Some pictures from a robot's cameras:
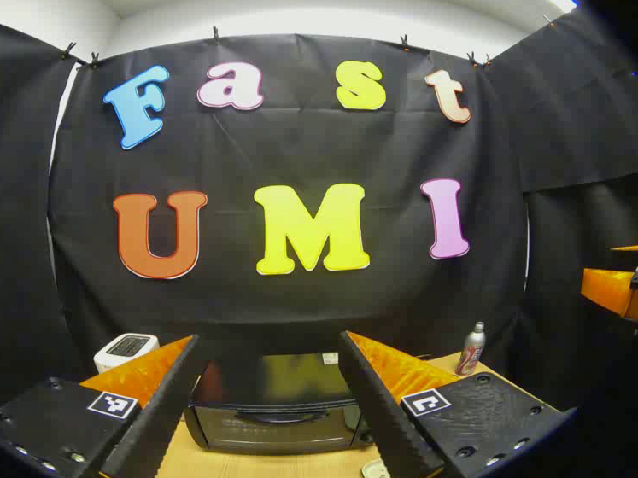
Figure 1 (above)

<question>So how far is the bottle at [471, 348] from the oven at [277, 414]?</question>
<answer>About 53.6 cm apart.</answer>
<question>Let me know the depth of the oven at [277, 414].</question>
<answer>The oven at [277, 414] sits about 32.5 cm away.</answer>
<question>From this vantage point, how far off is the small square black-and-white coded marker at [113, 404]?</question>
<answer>It's 5.3 cm away.</answer>
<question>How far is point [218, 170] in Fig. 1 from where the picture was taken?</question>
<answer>I'd say 77.9 cm.</answer>
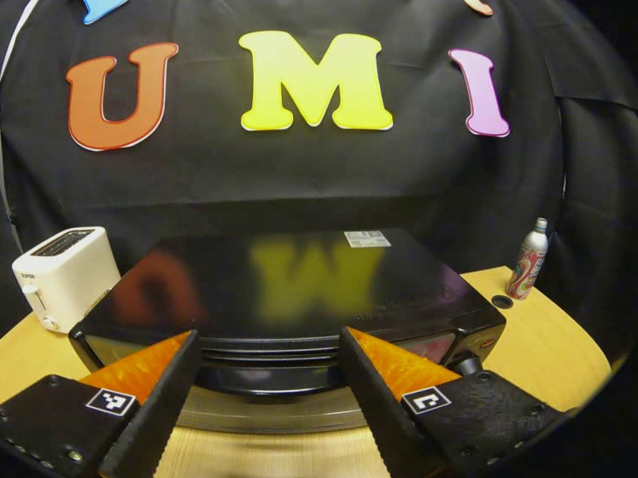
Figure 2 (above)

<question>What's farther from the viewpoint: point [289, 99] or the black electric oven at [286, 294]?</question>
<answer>Point [289, 99] is the more distant one.</answer>
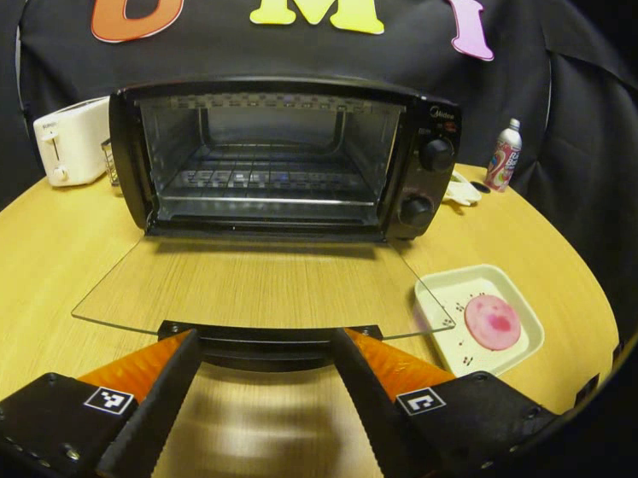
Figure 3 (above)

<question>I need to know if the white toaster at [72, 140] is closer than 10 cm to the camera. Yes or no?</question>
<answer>No.</answer>
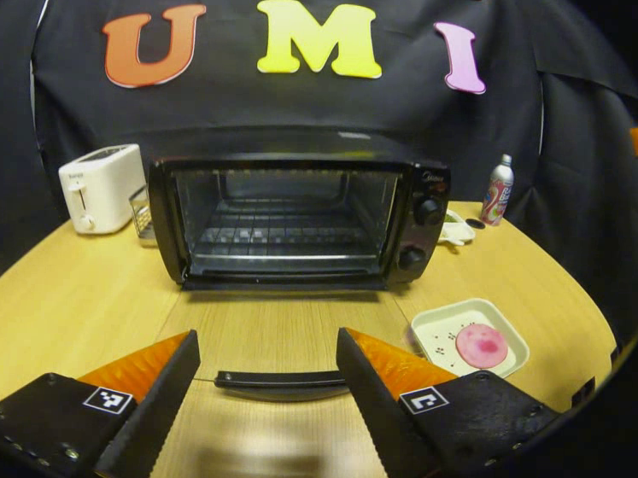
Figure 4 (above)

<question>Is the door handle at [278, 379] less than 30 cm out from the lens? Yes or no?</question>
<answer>Yes.</answer>
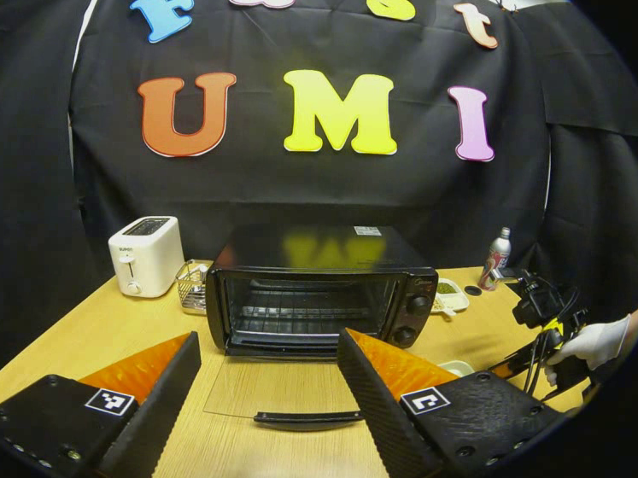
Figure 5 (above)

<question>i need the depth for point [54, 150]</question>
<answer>Its depth is about 48.2 cm.</answer>
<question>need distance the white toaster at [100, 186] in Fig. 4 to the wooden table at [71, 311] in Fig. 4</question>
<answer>Approximately 26.2 cm.</answer>
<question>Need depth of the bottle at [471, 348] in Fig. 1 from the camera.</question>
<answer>Its depth is about 58.8 cm.</answer>
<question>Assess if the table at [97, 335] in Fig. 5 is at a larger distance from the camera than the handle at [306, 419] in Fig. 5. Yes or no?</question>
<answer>Yes.</answer>
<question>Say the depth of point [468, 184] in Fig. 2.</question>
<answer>It's 64.7 cm away.</answer>
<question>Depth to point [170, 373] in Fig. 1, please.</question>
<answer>9.2 cm.</answer>
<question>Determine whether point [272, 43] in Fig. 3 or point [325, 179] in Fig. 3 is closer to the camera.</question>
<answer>Point [325, 179] in Fig. 3 is nearer.</answer>
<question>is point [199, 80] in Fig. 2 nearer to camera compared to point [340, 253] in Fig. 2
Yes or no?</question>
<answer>No.</answer>
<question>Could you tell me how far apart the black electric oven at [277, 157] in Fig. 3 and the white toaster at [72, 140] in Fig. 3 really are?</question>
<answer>About 35.8 cm.</answer>
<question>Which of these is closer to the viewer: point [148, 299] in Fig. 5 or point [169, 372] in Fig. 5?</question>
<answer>I'd say point [169, 372] in Fig. 5.</answer>
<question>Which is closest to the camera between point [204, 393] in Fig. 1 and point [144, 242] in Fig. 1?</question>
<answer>Should be point [204, 393] in Fig. 1.</answer>
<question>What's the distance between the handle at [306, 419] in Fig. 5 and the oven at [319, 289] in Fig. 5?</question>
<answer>I'd say 31.4 cm.</answer>
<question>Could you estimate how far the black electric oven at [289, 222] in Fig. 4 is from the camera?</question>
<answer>About 42.6 cm.</answer>
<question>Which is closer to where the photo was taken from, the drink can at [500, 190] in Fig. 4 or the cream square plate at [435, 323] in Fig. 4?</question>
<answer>That's the cream square plate.</answer>
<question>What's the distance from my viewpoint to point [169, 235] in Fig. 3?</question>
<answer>The camera is 26.5 cm from point [169, 235] in Fig. 3.</answer>
